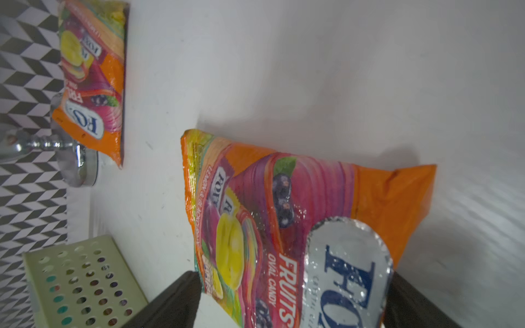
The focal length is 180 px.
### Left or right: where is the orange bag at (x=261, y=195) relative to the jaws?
Left

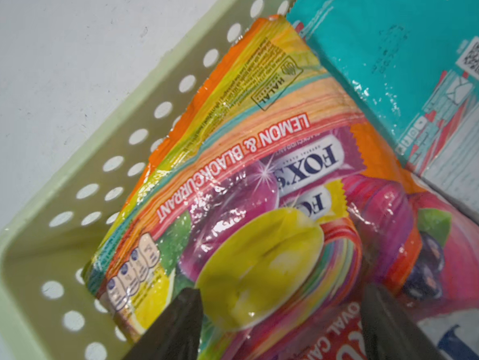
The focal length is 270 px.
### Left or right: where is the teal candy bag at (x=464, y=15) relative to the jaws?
Right

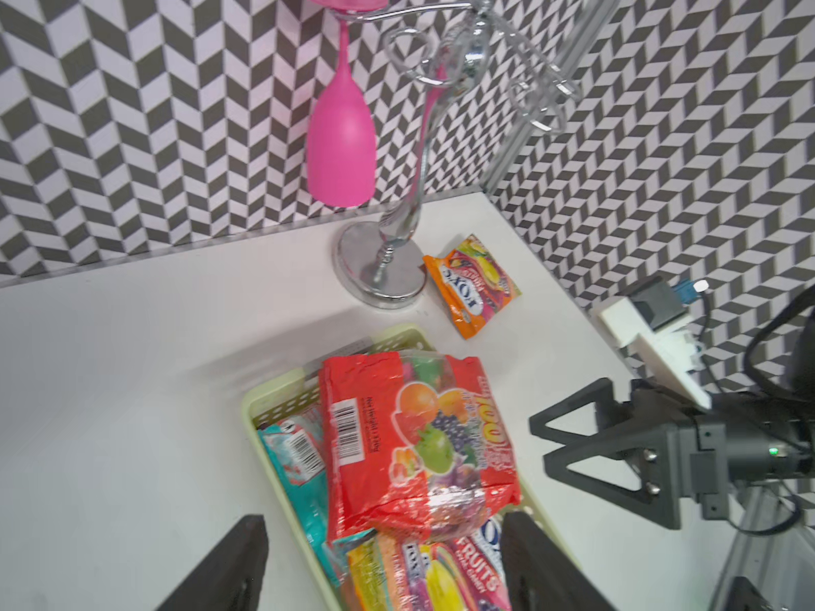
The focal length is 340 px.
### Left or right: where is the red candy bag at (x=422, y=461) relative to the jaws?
Right

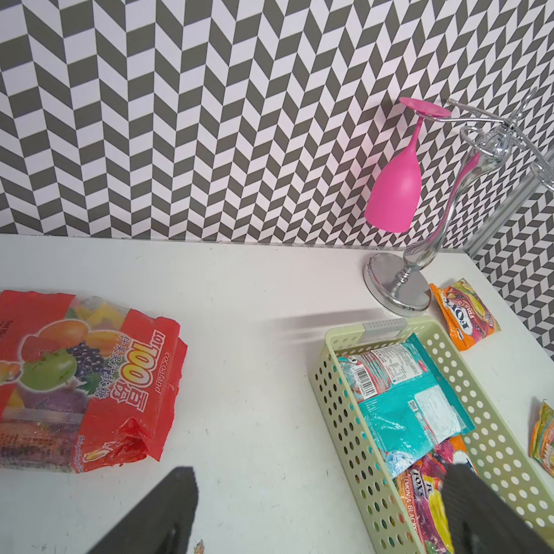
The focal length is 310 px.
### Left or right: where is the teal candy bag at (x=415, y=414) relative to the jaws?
Right

